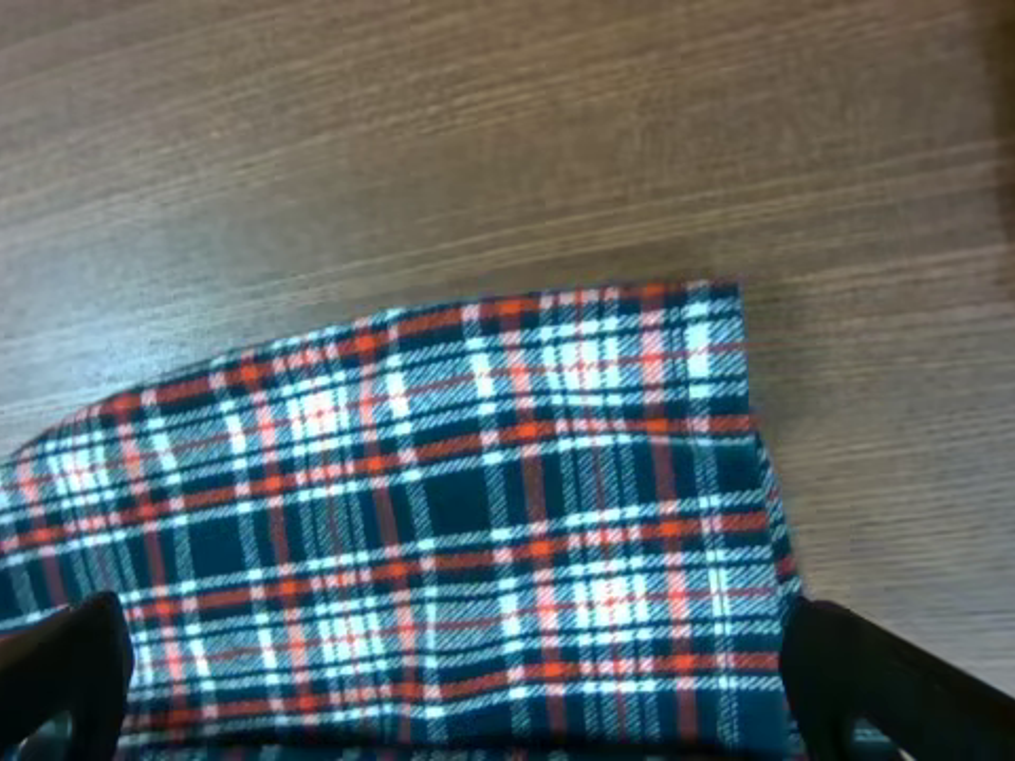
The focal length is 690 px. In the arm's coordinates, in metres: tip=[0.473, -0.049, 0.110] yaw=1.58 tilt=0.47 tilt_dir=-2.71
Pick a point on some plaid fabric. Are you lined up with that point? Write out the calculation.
Plaid fabric: pixel (423, 518)
Going straight down, the gripper lands at: (549, 492)
Offset right in the image ~ -0.040 m
Offset up in the image ~ -0.011 m
Image right, in the arm's axes = (cos(yaw), sin(yaw)) = (cos(1.58), sin(1.58)) = (-0.009, 1.000)
Image up, in the arm's axes = (-sin(yaw), cos(yaw)) = (-1.000, -0.009)
Move = offset right * image right + offset up * image up = -0.040 * (-0.009, 1.000) + (-0.011) * (-1.000, -0.009) = (0.011, -0.040) m
Target = tip + move = (0.473, -0.049) + (0.011, -0.040) = (0.484, -0.089) m
Distance to move = sqrt(0.011**2 + (-0.040)**2) = 0.041 m
Lined up (within 0.02 m)? 0.041 >= 0.02, so no
